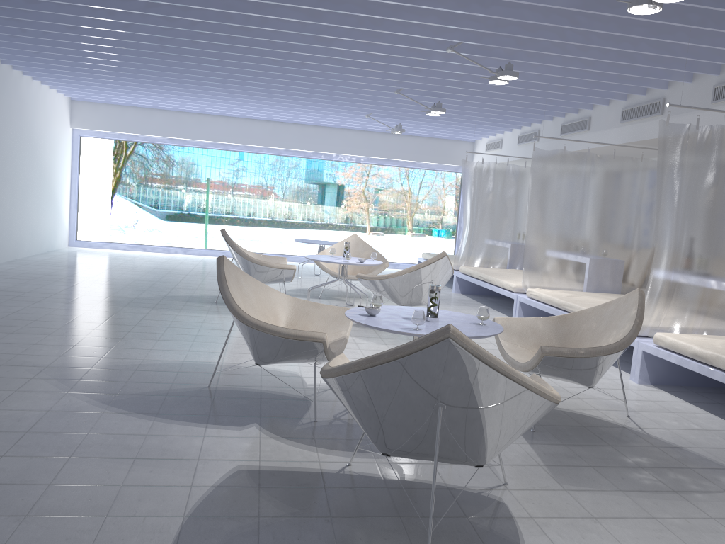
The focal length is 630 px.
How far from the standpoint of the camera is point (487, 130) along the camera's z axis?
10.1 meters

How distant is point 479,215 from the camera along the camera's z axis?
8.82 meters

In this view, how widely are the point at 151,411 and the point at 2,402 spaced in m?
0.71

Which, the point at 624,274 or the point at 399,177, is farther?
the point at 399,177

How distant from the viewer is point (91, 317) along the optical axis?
5.18 meters

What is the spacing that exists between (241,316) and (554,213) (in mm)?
4488

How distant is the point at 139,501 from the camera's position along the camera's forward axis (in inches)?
86.6

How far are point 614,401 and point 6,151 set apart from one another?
7.67 meters

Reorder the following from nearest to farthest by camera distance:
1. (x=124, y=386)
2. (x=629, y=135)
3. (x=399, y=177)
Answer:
(x=124, y=386) → (x=629, y=135) → (x=399, y=177)

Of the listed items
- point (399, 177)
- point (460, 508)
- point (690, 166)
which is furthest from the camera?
point (399, 177)

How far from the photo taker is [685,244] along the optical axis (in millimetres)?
4495

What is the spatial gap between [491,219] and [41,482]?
735cm

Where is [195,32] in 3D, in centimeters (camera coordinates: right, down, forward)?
(-150, -215, 564)

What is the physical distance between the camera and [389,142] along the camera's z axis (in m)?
11.3

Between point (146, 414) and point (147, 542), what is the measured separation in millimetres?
1178

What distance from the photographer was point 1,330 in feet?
14.7

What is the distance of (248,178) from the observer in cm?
1273

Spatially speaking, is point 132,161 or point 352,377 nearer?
point 352,377

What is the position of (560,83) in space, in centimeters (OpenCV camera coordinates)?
(196, -186, 622)

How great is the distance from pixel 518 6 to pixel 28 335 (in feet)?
13.4

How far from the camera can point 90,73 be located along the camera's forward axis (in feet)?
25.6

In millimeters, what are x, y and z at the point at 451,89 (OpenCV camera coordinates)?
(1006, -2065, 7111)

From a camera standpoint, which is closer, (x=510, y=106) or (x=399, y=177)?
(x=510, y=106)
